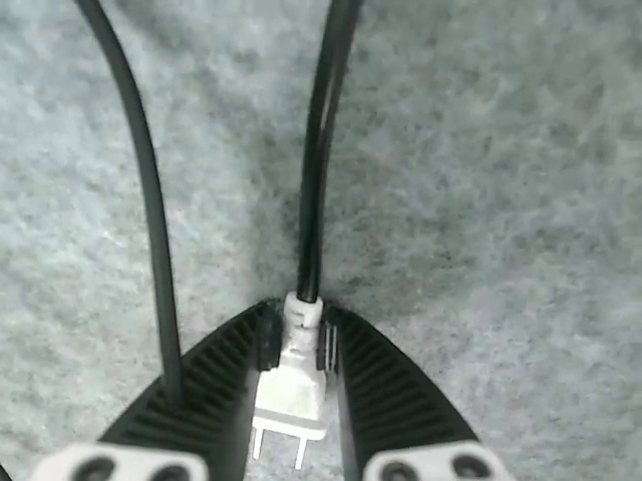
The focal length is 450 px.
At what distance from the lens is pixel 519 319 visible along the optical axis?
0.376 ft

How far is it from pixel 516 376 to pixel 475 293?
3.2 cm

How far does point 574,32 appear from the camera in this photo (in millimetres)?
83

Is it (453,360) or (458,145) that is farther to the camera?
(453,360)

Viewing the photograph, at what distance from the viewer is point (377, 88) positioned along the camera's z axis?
0.289ft

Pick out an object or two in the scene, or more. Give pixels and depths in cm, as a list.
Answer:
- white two-prong plug (292, 385): 11.6 cm

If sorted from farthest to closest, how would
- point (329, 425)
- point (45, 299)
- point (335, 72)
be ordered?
point (329, 425) > point (45, 299) > point (335, 72)

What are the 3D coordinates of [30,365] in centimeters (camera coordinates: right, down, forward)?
(-8.3, 3.4, 12.5)

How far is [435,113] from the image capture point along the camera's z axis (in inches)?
3.55

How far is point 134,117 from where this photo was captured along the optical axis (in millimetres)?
81

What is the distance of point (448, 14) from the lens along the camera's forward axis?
0.269 ft

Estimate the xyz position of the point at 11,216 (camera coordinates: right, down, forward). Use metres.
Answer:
(-0.073, -0.005, 0.103)

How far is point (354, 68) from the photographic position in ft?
0.284

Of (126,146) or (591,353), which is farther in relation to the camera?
(591,353)

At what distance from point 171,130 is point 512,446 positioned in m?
0.131

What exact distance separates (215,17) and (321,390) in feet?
0.291

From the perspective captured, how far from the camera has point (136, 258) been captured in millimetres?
107
